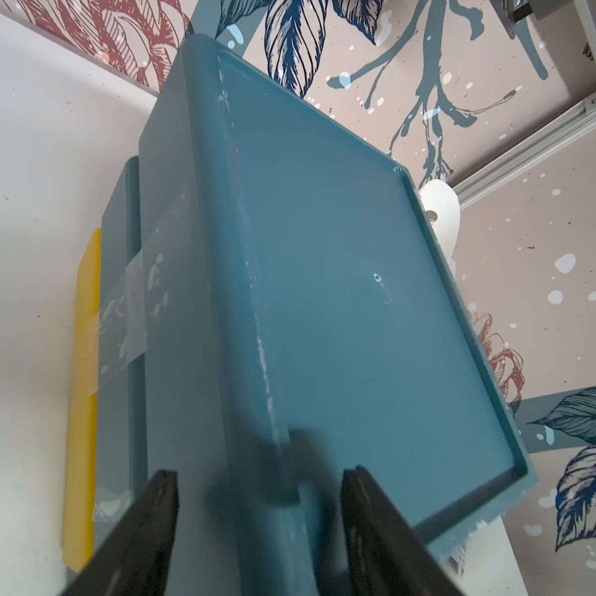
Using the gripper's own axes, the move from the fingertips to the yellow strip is 11cm left, 13cm down and 5cm forward.
